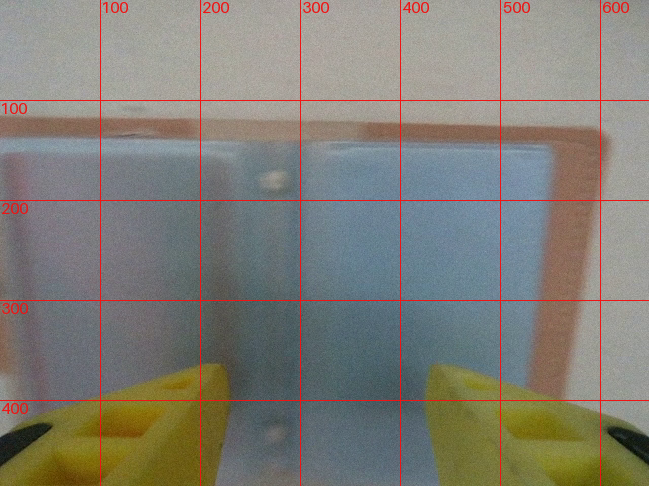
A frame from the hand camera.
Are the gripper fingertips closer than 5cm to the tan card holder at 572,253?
no

